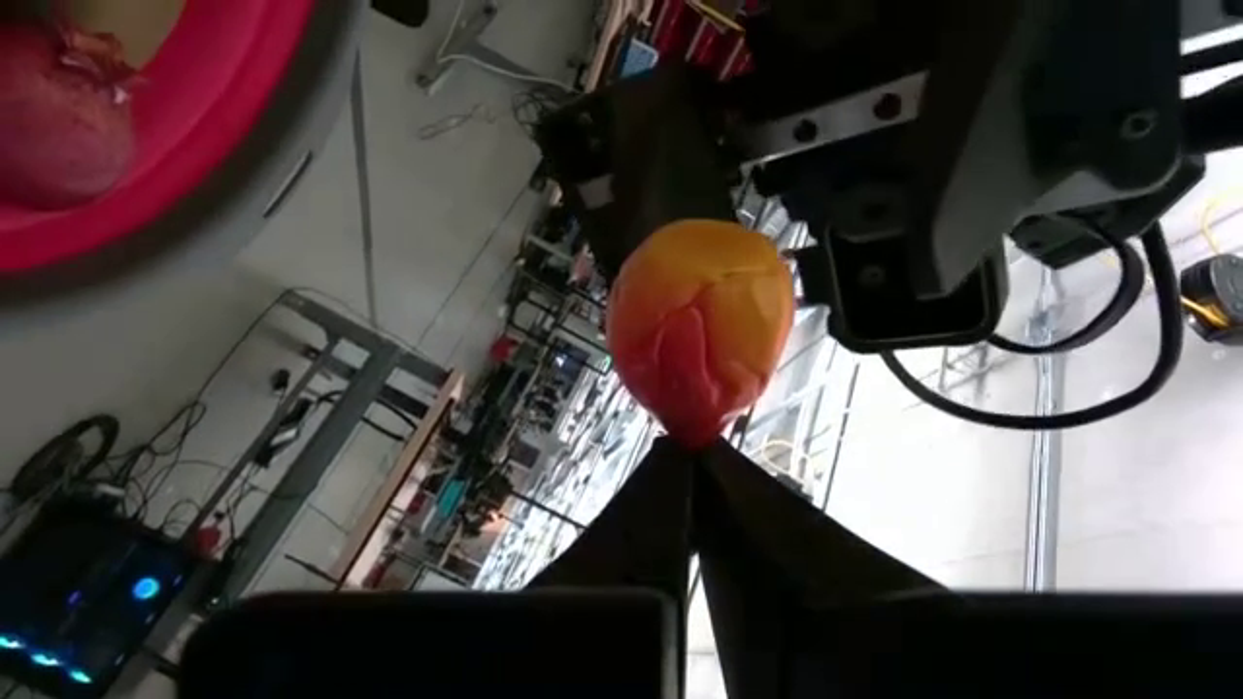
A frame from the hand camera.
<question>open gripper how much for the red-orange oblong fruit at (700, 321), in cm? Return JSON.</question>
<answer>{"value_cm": 3.5}</answer>
